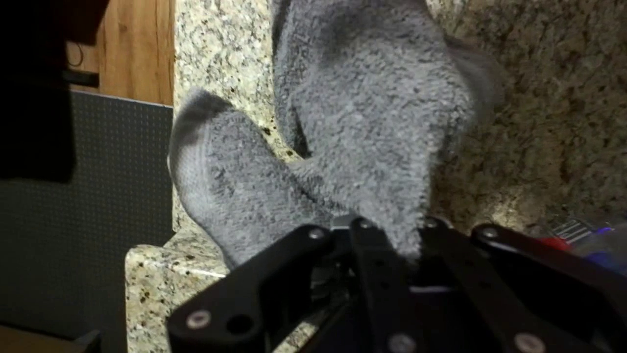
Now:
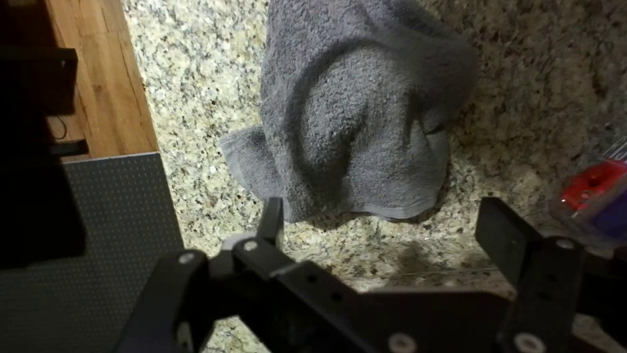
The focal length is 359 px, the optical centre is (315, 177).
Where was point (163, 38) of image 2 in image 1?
[204, 21]
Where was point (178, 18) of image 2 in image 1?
[221, 8]
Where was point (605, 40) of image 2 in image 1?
[580, 135]
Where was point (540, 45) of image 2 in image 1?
[525, 123]
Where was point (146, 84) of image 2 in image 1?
[177, 57]
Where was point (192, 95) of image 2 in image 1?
[215, 78]
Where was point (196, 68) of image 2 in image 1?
[225, 56]
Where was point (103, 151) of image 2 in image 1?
[112, 90]
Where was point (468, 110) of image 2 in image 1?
[451, 160]
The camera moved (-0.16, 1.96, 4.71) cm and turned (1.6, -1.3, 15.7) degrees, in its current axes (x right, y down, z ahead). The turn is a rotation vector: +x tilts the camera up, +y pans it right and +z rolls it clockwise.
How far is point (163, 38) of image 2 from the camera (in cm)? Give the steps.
Match in image 1: (204, 21)
Lens distortion: small
With the camera's turn undone = (204, 21) rotated by (-1.6, 1.3, -15.7) degrees = (178, 68)
Disparity in y = 68 - 38 = 30 px
Pixels from centre = 68 - 177 = -109 px
Depth = (focal length · move down - pixels from centre · move ahead) / disparity = (359 · 1.96 - (-109) · 4.71) / 30 = (703.64 - (-513.39)) / 30 = 1217.03 / 30 = 40.6 cm
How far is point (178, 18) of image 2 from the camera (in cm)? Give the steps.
Match in image 1: (221, 8)
Lens distortion: small
With the camera's turn undone = (221, 8) rotated by (-1.6, 1.3, -15.7) degrees = (191, 51)
Disparity in y = 51 - 18 = 33 px
Pixels from centre = 51 - 177 = -126 px
Depth = (focal length · move down - pixels from centre · move ahead) / disparity = (359 · 1.96 - (-126) · 4.71) / 33 = (703.64 - (-593.46)) / 33 = 1297.1 / 33 = 39.3 cm
